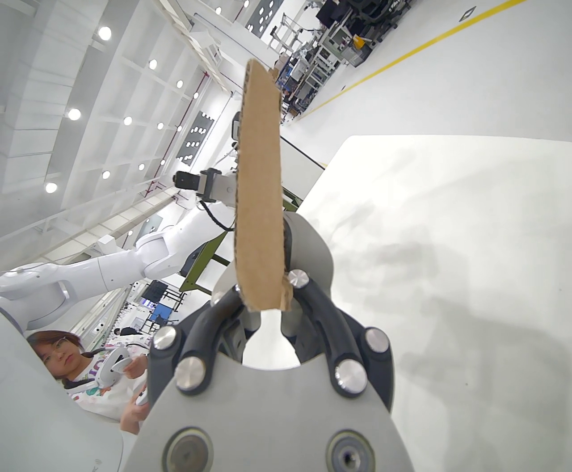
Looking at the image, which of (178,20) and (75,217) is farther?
(75,217)

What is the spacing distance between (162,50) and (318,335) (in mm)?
6250

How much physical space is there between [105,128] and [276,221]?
5.930 metres

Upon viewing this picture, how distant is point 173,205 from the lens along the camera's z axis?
6.042m

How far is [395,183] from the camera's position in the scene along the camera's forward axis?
0.331 m

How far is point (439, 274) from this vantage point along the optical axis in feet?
0.680

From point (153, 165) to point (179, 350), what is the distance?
7519mm

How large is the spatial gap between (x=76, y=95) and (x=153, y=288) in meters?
3.961

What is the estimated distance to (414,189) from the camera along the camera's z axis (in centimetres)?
29.1

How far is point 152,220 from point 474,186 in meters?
6.975

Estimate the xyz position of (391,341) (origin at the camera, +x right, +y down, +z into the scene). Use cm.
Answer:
(11.4, 12.5, 21.6)

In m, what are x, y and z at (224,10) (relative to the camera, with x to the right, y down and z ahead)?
(-1.323, -4.814, 4.496)

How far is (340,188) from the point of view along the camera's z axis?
0.482 metres

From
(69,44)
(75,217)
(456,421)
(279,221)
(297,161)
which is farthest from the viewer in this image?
(75,217)

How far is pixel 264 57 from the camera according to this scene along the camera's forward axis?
4.286 metres

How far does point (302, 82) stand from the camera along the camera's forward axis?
3899 millimetres

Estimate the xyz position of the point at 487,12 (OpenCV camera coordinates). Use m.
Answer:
(1.311, -1.350, 1.148)

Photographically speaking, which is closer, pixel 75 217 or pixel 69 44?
pixel 69 44

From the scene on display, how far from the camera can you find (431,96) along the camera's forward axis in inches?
50.30

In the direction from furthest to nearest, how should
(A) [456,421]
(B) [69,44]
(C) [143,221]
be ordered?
(C) [143,221] > (B) [69,44] > (A) [456,421]

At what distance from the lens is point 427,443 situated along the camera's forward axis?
0.472 feet

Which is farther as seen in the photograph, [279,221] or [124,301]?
[124,301]

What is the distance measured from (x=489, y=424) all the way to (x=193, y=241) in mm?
526
